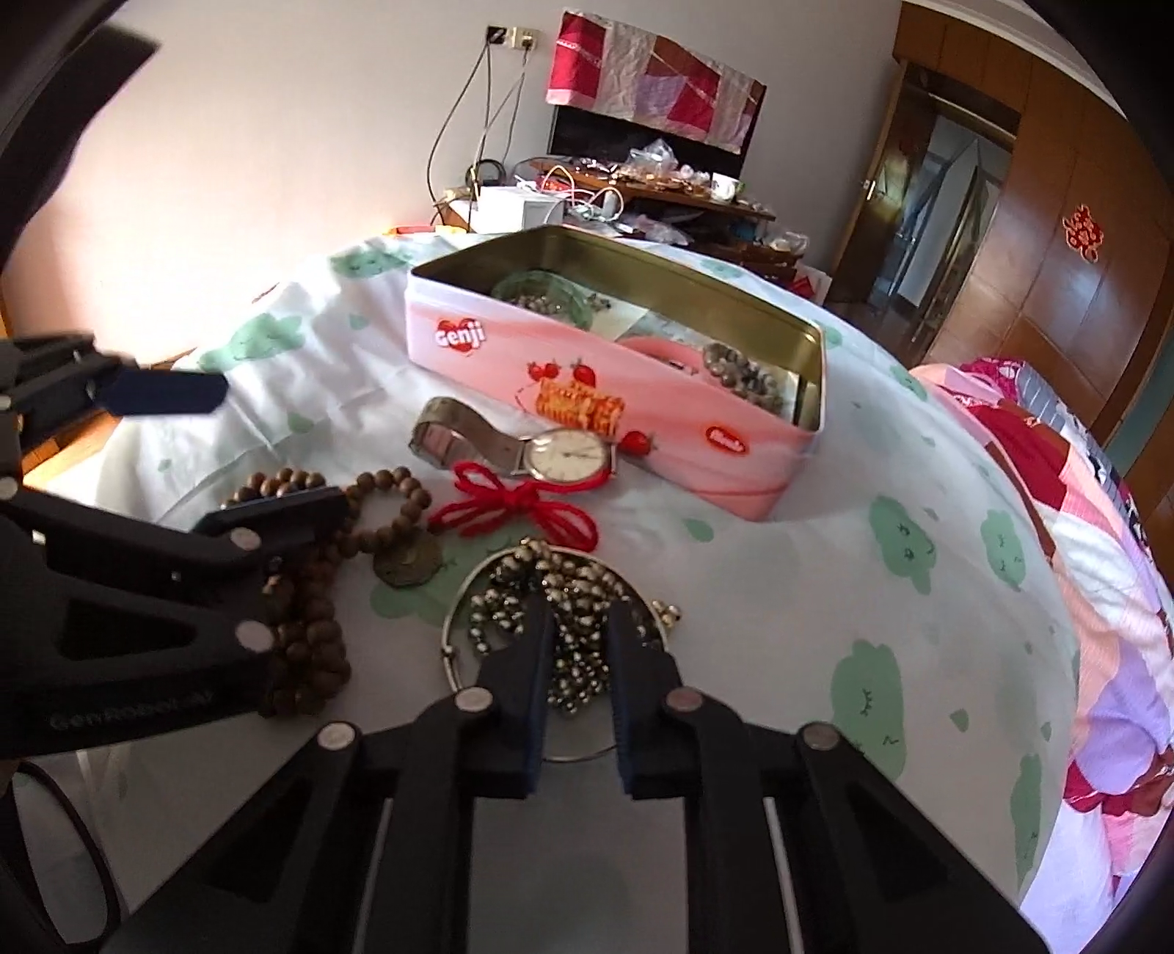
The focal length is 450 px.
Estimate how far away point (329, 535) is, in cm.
12.3
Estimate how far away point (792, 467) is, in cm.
15.4
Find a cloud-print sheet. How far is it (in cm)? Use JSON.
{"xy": [894, 604], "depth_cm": 15.5}
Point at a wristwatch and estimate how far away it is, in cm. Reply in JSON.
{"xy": [450, 432], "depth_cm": 15.6}
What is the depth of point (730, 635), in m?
0.138
